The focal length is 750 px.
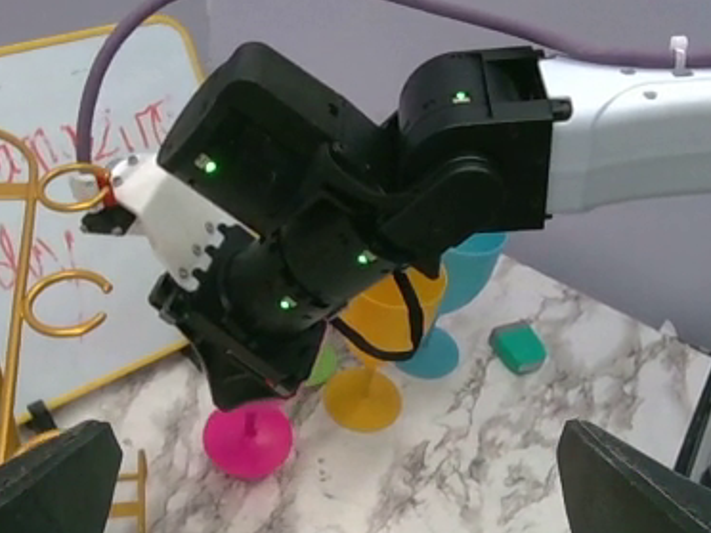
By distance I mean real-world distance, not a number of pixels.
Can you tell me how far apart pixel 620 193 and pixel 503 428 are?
0.408m

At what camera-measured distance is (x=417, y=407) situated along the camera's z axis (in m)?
0.705

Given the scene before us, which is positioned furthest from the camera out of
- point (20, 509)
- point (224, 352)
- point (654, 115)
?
point (224, 352)

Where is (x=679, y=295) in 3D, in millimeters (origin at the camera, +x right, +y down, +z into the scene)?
(375, 33, 858)

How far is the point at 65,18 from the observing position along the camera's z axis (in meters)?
0.805

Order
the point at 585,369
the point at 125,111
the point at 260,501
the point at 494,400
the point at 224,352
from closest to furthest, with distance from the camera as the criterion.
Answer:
1. the point at 224,352
2. the point at 260,501
3. the point at 125,111
4. the point at 494,400
5. the point at 585,369

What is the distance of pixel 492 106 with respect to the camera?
12.47 inches

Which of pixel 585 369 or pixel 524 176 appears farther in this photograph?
pixel 585 369

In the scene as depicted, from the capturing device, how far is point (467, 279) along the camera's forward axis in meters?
0.644

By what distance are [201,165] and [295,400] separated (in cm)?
39.4

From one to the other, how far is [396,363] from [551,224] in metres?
0.293

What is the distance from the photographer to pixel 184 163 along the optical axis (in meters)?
0.335

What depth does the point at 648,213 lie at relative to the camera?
2.712 feet

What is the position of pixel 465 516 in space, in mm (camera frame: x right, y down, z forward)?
(94, 215, 623)

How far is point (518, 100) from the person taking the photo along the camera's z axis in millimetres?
322

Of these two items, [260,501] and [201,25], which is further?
[201,25]

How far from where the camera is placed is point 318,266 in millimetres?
368

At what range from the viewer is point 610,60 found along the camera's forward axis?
33.7cm

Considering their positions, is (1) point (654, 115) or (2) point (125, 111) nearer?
(1) point (654, 115)

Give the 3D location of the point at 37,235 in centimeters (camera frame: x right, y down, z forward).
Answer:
(-26.0, -2.4, 62.0)

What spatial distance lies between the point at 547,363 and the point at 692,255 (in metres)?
0.215

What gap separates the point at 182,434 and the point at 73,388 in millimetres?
100
